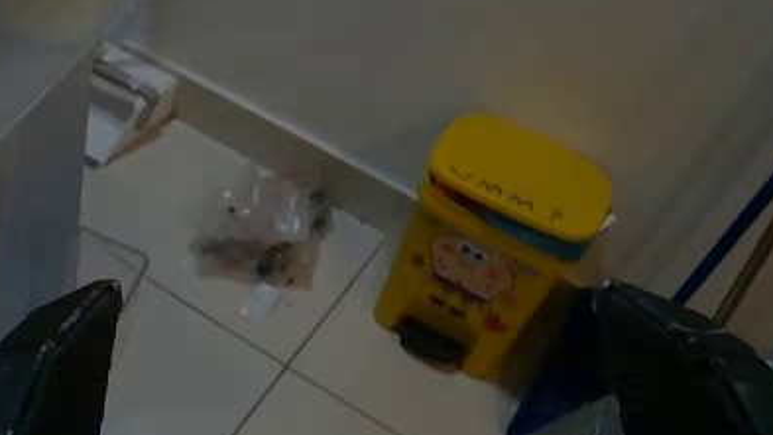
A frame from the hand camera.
is the yellow bin thinner than 80 mm across
Write 1 for yes and 0 for no.
Answer: 0
Figure out the length of the yellow bin.
Answer: roughly 347 mm
